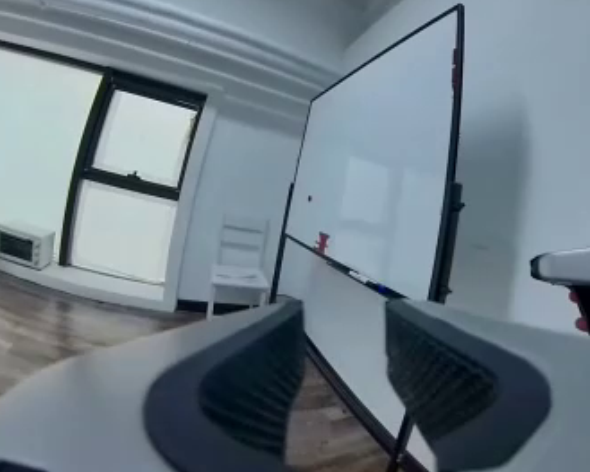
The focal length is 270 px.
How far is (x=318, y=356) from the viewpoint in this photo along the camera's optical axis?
5.899 feet

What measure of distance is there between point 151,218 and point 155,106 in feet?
3.138

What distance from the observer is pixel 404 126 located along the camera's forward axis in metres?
0.771

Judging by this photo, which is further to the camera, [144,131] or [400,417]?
[144,131]

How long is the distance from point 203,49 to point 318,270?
1.901m

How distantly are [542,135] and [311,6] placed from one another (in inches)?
93.06

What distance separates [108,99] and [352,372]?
2.733 metres

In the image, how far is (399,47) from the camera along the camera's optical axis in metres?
0.824

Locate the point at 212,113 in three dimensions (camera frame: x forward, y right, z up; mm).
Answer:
(2020, -689, 939)

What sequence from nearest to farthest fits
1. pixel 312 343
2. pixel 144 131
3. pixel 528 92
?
pixel 528 92 → pixel 312 343 → pixel 144 131

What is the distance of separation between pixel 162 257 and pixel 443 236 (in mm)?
2337

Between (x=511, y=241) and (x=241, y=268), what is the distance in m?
1.884

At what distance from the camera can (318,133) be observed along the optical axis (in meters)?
1.458

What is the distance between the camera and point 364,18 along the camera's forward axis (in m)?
2.047

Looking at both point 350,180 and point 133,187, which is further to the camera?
point 133,187

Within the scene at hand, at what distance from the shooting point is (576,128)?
470 mm

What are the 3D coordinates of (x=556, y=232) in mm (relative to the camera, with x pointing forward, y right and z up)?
(550, 711, -32)

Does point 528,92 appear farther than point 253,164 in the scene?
No

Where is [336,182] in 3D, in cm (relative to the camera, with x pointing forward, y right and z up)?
(117.9, 18.0, 23.6)

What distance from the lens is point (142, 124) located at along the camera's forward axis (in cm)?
213.9

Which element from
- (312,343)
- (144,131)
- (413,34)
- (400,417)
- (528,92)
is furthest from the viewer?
(144,131)

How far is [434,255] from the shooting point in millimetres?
618

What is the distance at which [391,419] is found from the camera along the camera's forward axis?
1116 millimetres
